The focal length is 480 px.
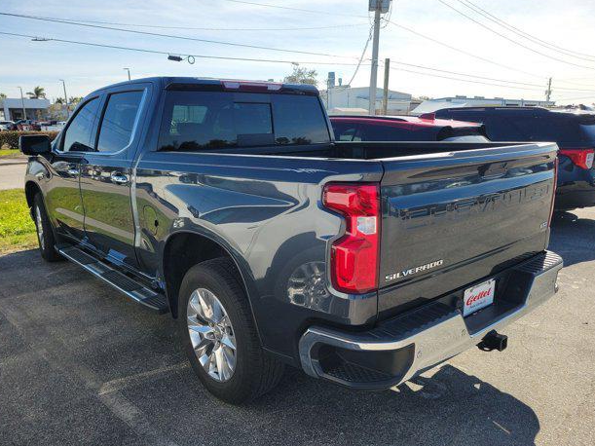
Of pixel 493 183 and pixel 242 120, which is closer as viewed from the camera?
pixel 493 183

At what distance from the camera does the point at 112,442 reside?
2.61 metres

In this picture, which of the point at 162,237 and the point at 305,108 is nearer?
the point at 162,237

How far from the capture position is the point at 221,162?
2.77 meters

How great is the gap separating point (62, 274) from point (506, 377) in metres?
4.71

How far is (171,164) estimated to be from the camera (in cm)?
313

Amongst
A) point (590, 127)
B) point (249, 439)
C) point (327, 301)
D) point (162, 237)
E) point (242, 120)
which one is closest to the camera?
point (327, 301)

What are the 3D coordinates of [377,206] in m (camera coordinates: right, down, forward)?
(0.35, -0.07, 2.10)

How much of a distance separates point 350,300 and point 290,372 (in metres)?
1.41

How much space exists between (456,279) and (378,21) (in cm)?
2373

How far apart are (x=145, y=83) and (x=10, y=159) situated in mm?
23615

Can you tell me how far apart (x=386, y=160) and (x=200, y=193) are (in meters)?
1.22

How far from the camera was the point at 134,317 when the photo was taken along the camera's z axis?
14.1 ft

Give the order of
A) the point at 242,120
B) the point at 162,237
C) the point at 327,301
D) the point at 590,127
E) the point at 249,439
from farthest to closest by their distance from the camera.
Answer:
the point at 590,127, the point at 242,120, the point at 162,237, the point at 249,439, the point at 327,301

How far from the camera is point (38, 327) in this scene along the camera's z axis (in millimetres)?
4085

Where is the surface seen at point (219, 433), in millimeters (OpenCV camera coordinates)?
(-433, 1172, 2684)

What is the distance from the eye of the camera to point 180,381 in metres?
3.24

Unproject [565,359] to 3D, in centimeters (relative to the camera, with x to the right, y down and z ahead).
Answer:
(193, 99, 349)

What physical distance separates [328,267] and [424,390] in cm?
148

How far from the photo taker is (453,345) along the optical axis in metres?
2.41

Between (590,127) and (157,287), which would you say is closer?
(157,287)

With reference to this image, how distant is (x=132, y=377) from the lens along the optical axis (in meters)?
3.29

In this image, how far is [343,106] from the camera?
6844 cm
